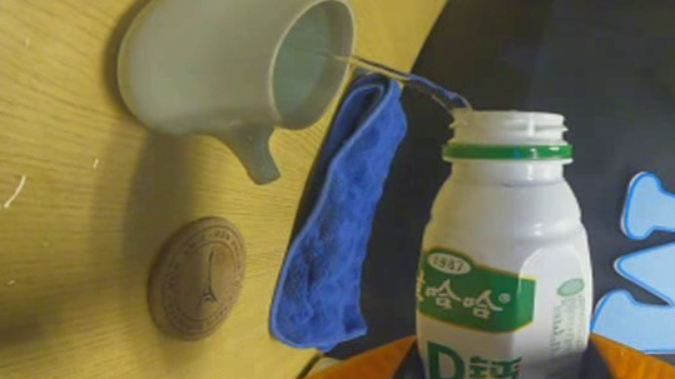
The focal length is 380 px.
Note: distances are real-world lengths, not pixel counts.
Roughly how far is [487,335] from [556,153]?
0.064 metres

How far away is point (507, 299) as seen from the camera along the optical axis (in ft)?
0.301

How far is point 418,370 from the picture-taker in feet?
0.401

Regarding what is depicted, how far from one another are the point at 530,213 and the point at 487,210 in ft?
0.039

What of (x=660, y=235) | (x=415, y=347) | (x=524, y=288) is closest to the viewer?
(x=524, y=288)

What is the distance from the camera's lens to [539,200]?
0.304 ft

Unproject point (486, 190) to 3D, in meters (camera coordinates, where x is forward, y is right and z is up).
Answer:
(0.098, 0.040, 0.000)

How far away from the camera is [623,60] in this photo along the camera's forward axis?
0.392 metres

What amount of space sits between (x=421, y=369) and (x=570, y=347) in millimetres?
56

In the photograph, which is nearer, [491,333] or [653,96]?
[491,333]

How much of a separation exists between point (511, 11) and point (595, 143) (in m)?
0.255

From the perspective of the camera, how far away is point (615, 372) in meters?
0.080

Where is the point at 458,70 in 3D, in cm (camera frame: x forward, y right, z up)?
(48.5, 15.6, 19.1)

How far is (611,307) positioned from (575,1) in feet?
1.741

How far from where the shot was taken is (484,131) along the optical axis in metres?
0.099

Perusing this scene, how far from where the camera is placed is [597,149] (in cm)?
41.3

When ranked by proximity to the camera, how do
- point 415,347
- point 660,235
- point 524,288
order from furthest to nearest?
point 660,235
point 415,347
point 524,288

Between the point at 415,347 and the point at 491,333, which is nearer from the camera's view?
the point at 491,333

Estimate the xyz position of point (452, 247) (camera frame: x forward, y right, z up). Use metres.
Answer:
(0.102, 0.032, -0.018)

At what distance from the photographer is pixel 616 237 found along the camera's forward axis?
404mm

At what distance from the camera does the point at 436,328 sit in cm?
10.9

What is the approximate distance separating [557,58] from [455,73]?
0.485ft

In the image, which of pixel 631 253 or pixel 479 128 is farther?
pixel 631 253
